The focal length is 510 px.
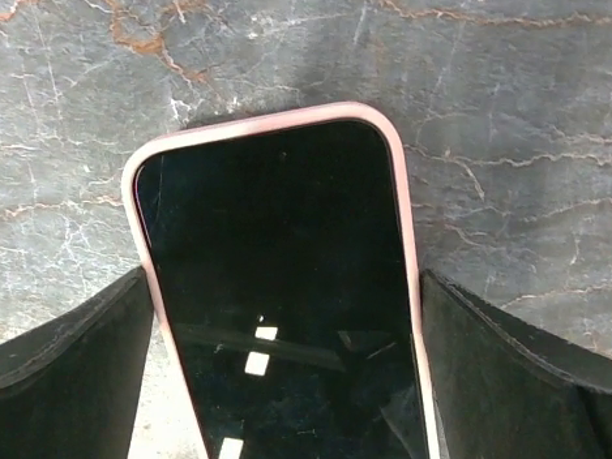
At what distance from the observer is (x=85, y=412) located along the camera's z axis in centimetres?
9.4

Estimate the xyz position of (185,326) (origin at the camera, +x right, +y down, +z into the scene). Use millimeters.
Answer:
(-37, 30, 159)

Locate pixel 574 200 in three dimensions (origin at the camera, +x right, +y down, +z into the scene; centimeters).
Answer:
(7.3, -0.8, 13.8)

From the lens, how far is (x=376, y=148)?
136 mm

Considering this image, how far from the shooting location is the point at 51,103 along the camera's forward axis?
15.5cm

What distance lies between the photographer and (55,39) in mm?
148

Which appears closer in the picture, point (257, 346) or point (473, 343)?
point (473, 343)

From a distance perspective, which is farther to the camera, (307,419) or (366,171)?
(307,419)

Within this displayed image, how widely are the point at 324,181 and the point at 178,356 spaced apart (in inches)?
2.92

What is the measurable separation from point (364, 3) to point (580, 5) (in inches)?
2.05

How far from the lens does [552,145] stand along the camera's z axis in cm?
13.4

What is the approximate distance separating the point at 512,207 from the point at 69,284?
0.15 m

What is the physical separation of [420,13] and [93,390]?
11.5 centimetres

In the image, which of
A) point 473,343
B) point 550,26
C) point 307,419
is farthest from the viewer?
point 307,419

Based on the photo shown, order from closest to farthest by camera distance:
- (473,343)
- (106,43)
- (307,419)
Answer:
(473,343) → (106,43) → (307,419)

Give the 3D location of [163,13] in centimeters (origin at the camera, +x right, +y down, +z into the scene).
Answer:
(-4.0, -6.1, 14.0)

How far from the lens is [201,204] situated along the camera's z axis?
14.5 centimetres

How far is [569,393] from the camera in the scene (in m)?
0.07

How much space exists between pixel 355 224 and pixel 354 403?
6.1 centimetres

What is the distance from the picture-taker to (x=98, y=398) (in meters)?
0.10

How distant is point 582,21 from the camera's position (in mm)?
123

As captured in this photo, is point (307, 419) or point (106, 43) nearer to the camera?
point (106, 43)

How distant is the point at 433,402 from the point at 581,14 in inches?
4.61
